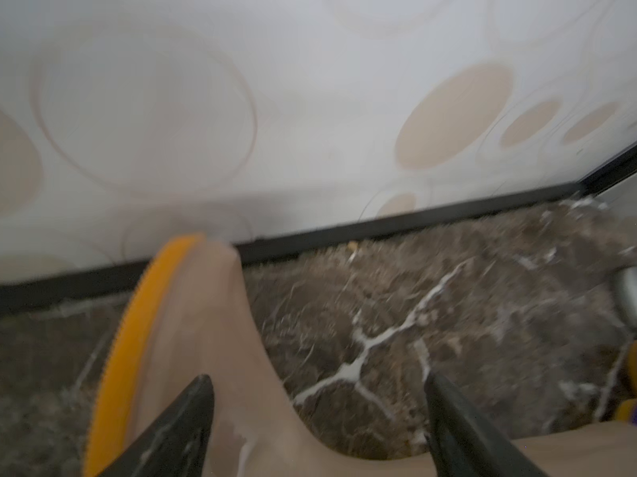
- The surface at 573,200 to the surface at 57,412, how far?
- 62.0 centimeters
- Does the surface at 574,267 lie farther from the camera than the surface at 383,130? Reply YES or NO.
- YES
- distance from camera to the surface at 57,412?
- 15.6 centimeters
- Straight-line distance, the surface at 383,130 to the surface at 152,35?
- 15.7 centimeters
